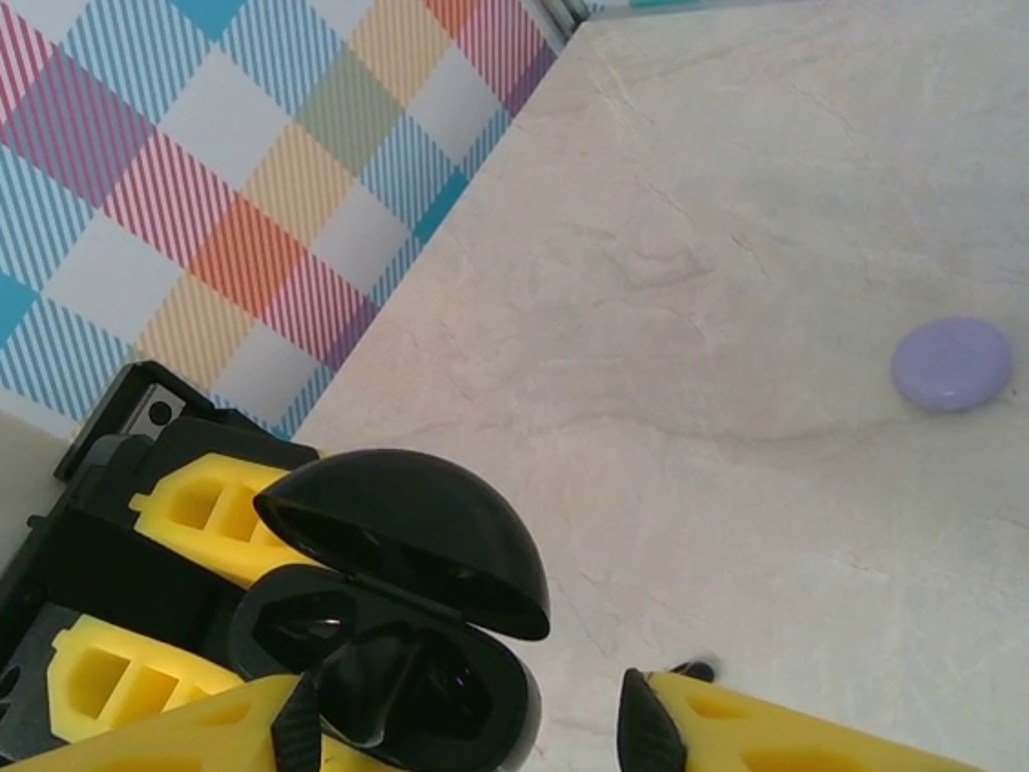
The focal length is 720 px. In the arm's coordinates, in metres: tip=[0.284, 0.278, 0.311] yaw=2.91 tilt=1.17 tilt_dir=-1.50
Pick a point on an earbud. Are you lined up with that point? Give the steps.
Earbud: pixel (360, 679)
Spot straight below the gripper: (498, 721)
Error right in the image ~ -0.016 m
Error up in the image ~ 0.006 m
Image right, in the arm's axes = (cos(yaw), sin(yaw)) = (cos(2.91), sin(2.91)) = (-0.973, 0.230)
Image up, in the arm's axes = (-sin(yaw), cos(yaw)) = (-0.230, -0.973)
Move = error right * image right + error up * image up = -0.016 * (-0.973, 0.230) + 0.006 * (-0.230, -0.973) = (0.014, -0.010) m
Goal = tip + move = (0.284, 0.278) + (0.014, -0.010) = (0.298, 0.268) m
Distance to move = sqrt(0.014**2 + (-0.010)**2) = 0.017 m
Lined up (within 0.02 m)? 0.017 < 0.02, so yes
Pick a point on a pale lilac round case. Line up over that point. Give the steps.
Pale lilac round case: pixel (953, 362)
Spot straight below the gripper: (498, 721)
Error right in the image ~ 0.097 m
Error up in the image ~ 0.204 m
Image right, in the arm's axes = (cos(yaw), sin(yaw)) = (cos(2.91), sin(2.91)) = (-0.973, 0.230)
Image up, in the arm's axes = (-sin(yaw), cos(yaw)) = (-0.230, -0.973)
Move = error right * image right + error up * image up = 0.097 * (-0.973, 0.230) + 0.204 * (-0.230, -0.973) = (-0.141, -0.176) m
Goal = tip + move = (0.284, 0.278) + (-0.141, -0.176) = (0.143, 0.102) m
Distance to move = sqrt((-0.141)**2 + (-0.176)**2) = 0.226 m
Already lined up (within 0.02 m)? 0.226 >= 0.02, so no
